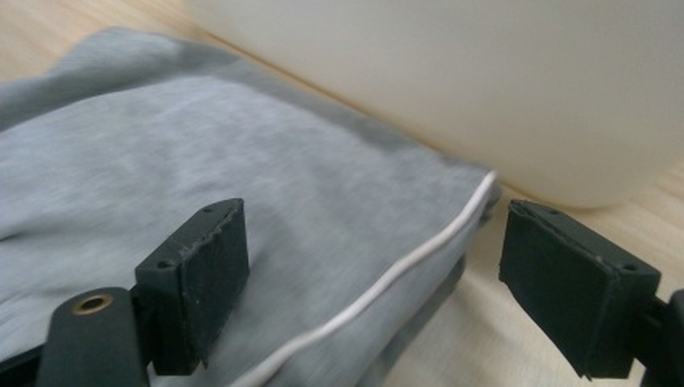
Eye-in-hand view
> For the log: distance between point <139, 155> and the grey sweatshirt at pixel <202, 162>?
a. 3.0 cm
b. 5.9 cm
a. 3.0 cm
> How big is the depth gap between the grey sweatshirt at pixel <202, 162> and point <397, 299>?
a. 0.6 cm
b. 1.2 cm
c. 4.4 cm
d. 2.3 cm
c. 4.4 cm
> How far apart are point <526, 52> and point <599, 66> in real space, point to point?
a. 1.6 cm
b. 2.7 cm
a. 1.6 cm
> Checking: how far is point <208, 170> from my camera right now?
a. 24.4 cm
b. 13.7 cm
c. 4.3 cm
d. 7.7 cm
b. 13.7 cm
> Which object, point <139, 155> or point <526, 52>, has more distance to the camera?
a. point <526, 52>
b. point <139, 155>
b. point <139, 155>
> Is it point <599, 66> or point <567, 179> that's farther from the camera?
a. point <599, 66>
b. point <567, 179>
b. point <567, 179>
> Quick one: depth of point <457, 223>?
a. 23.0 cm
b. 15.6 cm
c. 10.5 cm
c. 10.5 cm
